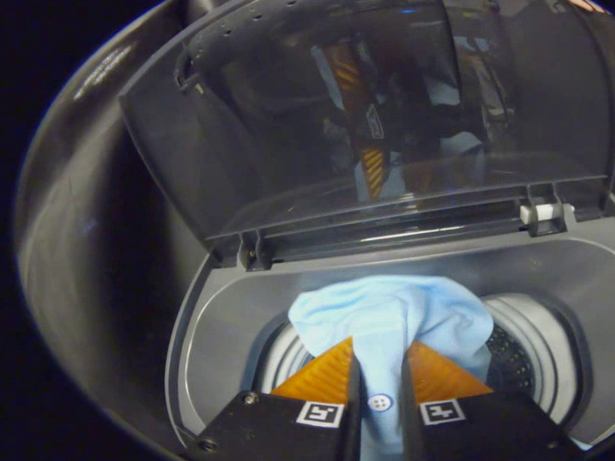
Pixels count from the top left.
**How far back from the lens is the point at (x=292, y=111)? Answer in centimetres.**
14.0

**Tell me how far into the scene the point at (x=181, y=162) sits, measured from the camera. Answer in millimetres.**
186

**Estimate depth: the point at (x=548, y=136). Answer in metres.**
0.093

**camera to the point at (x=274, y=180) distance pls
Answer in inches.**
7.0

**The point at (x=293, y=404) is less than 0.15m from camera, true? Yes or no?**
yes

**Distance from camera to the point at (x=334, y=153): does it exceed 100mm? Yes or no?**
yes

